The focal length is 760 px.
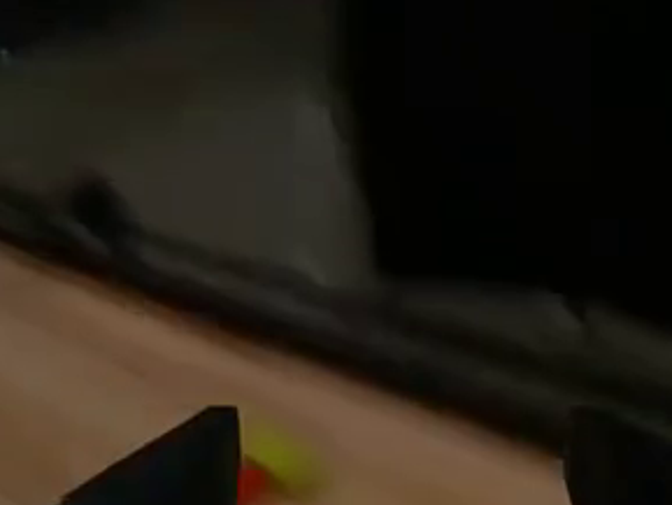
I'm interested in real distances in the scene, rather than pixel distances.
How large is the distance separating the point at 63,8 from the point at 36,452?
180.23 inches

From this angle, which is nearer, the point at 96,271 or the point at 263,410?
the point at 263,410

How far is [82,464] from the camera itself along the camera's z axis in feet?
1.421

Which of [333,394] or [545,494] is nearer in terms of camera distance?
[545,494]

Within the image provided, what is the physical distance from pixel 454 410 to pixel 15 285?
0.380m

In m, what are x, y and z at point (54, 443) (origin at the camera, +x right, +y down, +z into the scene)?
(-0.171, 0.116, 0.451)

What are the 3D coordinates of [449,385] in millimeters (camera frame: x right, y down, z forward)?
(69, 80, 453)

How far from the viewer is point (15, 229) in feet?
2.178

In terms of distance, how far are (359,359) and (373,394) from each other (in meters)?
0.027

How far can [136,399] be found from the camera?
0.480m

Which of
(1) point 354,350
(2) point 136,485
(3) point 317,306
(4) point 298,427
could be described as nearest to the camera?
(2) point 136,485

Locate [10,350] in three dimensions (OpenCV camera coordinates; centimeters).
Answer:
(-23.3, 7.0, 53.5)

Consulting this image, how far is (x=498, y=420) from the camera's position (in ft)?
1.420

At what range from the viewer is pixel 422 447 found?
42.4cm

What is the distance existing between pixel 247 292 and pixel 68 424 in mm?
161

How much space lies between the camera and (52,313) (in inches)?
22.57

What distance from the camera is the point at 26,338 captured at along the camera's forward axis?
0.548m

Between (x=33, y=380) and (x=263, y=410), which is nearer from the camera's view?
(x=263, y=410)

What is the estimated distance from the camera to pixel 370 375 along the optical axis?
1.565 ft

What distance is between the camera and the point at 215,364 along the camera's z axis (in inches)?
19.87

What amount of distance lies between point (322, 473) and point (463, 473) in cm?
7.8

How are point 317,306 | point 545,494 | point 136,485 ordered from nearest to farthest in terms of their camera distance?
point 136,485 → point 545,494 → point 317,306

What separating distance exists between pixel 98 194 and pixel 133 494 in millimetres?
623
